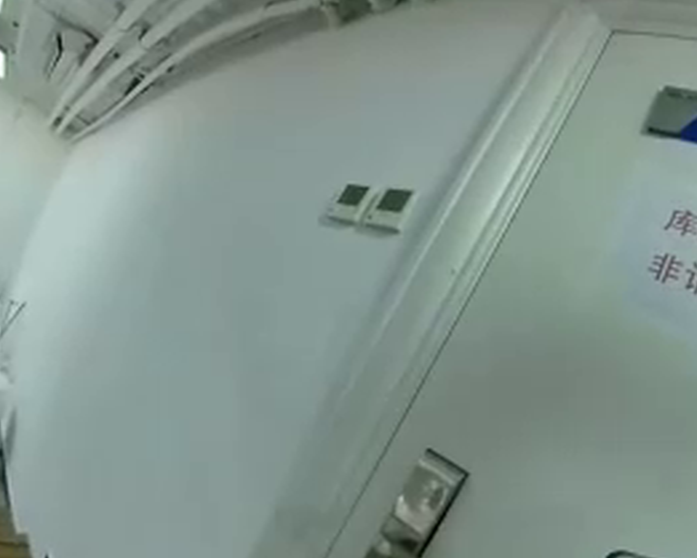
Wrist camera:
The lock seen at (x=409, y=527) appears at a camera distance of 0.452m.
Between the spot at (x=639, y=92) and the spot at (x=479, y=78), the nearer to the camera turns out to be the spot at (x=639, y=92).
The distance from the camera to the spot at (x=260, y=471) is 0.657m.
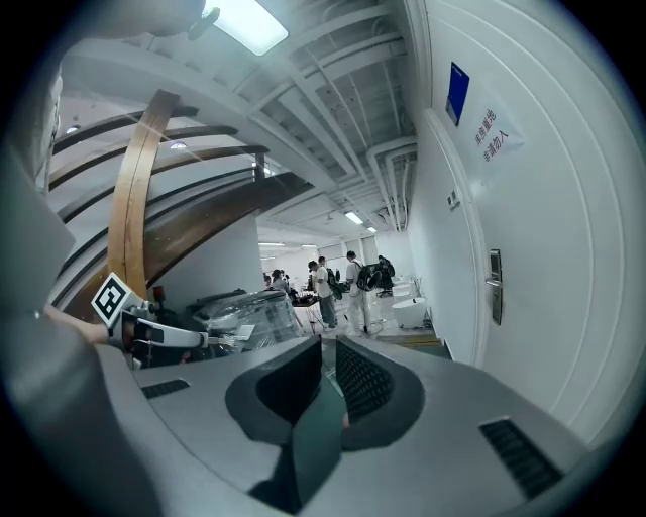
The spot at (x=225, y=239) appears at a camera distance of 2.086m.
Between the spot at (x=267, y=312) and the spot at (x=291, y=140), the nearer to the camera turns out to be the spot at (x=267, y=312).
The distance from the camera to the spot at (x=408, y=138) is 1.117m.
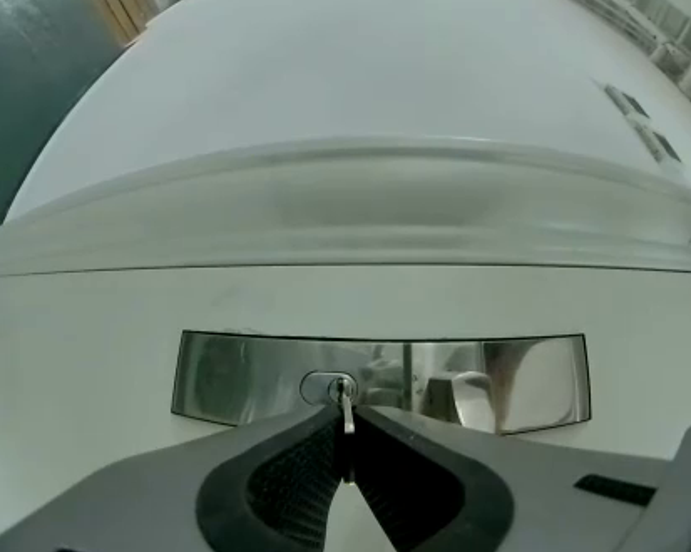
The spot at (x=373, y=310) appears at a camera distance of 0.182m.
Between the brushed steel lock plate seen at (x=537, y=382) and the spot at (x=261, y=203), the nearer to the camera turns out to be the brushed steel lock plate seen at (x=537, y=382).
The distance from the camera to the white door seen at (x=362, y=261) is 0.197m.
